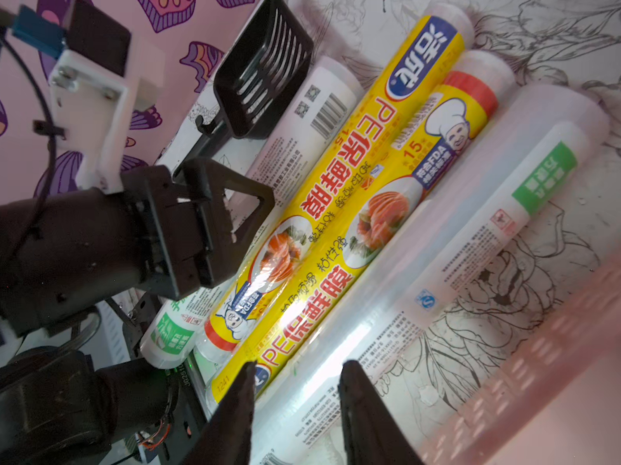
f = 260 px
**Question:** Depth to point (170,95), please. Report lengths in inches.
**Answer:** 15.4 inches

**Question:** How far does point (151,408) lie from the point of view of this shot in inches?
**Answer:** 9.4 inches

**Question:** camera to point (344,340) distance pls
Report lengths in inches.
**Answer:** 6.4 inches

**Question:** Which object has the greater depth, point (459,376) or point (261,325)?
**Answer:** point (261,325)

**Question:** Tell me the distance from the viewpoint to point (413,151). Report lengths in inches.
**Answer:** 6.6 inches

